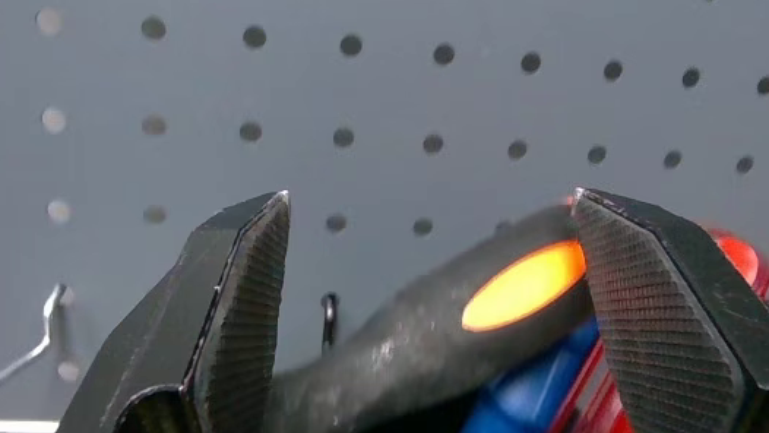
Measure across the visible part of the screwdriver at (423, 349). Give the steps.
Real size ≈ 2.0 cm
Opposite edges: (395, 297), (449, 398)
Apparent size = √((449 - 395)² + (398 - 297)²) = 115 px
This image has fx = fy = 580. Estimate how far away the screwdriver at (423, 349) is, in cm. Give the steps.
Distance = focal length × real size / apparent size = 580 × 2.0 / 115 = 10.1 cm
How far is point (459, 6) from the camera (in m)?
0.169
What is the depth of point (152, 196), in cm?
17.2
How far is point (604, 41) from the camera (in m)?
0.177
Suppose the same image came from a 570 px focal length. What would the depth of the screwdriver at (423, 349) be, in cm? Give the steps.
Distance = focal length × real size / apparent size = 570 × 2.0 / 115 = 9.9 cm
